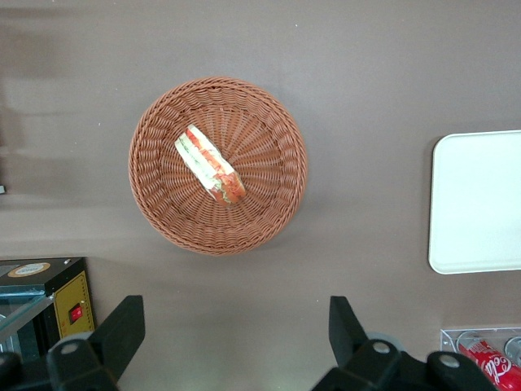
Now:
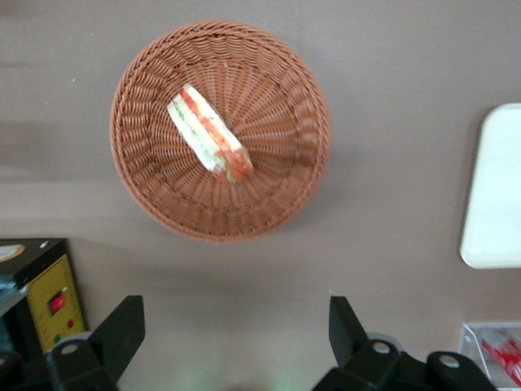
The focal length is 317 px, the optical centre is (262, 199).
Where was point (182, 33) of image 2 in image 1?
[187, 86]
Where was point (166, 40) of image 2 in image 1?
[175, 92]
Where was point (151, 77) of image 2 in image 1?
[162, 120]
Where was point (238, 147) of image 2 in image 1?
[232, 171]
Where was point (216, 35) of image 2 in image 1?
[213, 87]
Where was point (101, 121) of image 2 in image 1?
[120, 156]
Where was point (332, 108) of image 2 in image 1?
[309, 141]
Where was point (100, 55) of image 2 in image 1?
[121, 104]
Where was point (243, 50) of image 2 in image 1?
[235, 98]
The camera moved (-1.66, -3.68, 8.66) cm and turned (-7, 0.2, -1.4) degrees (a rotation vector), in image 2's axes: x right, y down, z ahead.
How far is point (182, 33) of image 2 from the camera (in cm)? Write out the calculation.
Same point in image 1: (187, 86)
Lens distortion: small
With the camera's turn undone = (187, 86) rotated by (7, -0.2, 1.4) degrees = (185, 38)
Parallax in y = 38 - 33 = 5 px, too small to triangulate
Estimated depth ~ 38.2 cm
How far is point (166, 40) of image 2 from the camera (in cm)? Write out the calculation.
Same point in image 1: (175, 92)
Lens distortion: small
With the camera's turn undone = (175, 92) rotated by (7, -0.2, 1.4) degrees = (173, 44)
Parallax in x = 173 - 166 = 7 px, too small to triangulate
Estimated depth ~ 38.2 cm
